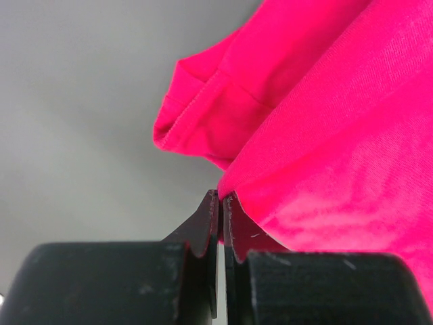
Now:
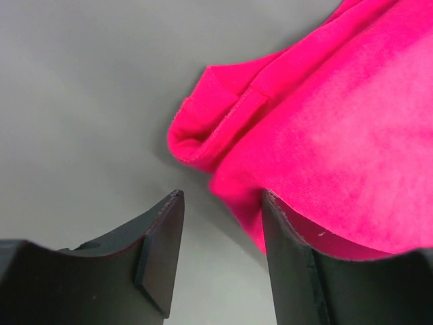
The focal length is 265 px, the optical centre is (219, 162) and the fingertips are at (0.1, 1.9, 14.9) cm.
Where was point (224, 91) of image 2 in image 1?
[194, 82]
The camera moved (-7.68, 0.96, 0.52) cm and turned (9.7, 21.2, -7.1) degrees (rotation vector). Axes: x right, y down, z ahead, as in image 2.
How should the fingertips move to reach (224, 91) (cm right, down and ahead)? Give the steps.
Match in image 1: (194, 82)
Lens distortion: small
Corrected for the turn = (194, 82) rotated by (-9.7, -21.2, 7.1) degrees = (98, 115)
Disparity in x = 98 - 224 = -126 px
Pixels from centre = 98 - 219 = -121 px
Depth = (focal length * move right - pixels from centre * move ahead) / disparity = (265 * (-7.68) - (-121) * 0.52) / (-126) = (-2035.2 - (-62.92)) / (-126) = -1972.28 / (-126) = 15.7 cm
Right of the camera = (x - centre x) * depth / focal length = (224 - 219) * 15.7 / 265 = 0.3 cm
Down from the camera = (y - centre y) * depth / focal length = (91 - 162) * 15.7 / 265 = -4.2 cm
From the fingertips = (right, down, depth) - fingertips = (0.3, -4.2, 15.7) - (0.1, 1.9, 14.9) = (0.2, -6.1, 0.8) cm
Is that point where the fingertips would close? no
